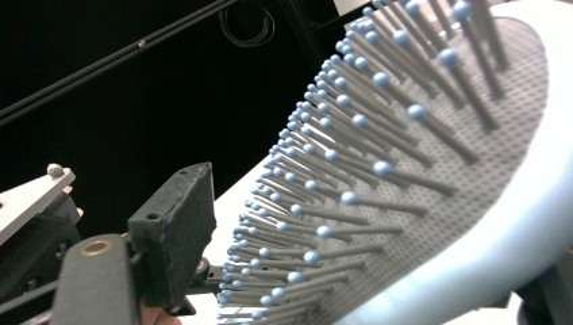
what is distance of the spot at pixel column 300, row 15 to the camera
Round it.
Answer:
Approx. 141 centimetres.
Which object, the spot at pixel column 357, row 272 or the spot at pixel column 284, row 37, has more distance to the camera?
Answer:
The spot at pixel column 284, row 37.
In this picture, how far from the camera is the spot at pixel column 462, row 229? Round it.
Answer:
Approx. 5 centimetres.
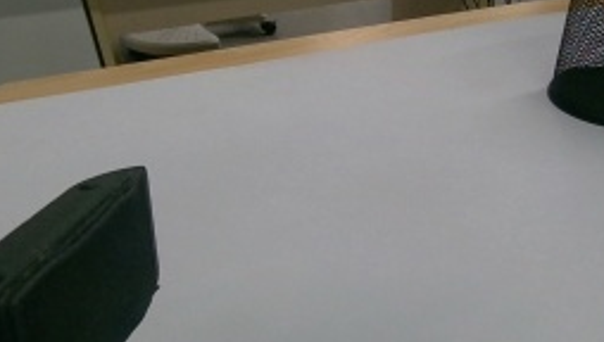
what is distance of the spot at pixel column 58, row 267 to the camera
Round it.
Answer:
Approx. 7 centimetres.
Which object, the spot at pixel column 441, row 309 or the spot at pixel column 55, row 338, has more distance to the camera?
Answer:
The spot at pixel column 441, row 309.
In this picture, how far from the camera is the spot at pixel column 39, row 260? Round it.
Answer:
Approx. 7 centimetres.
